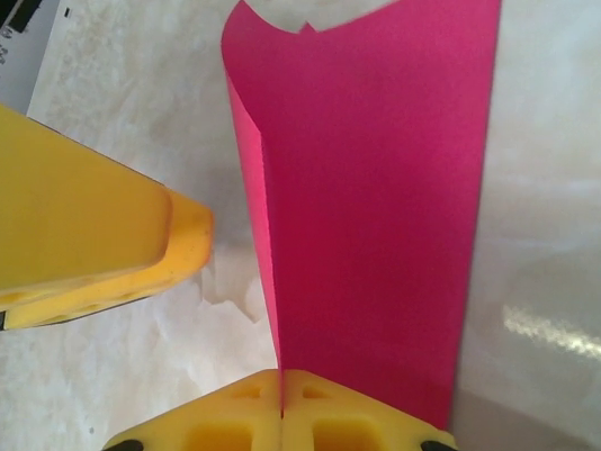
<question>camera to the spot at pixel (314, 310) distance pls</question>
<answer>122 mm from the camera.</answer>
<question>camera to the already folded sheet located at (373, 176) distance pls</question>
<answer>122 mm from the camera.</answer>
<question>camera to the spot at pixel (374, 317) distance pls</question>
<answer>113 mm from the camera.</answer>
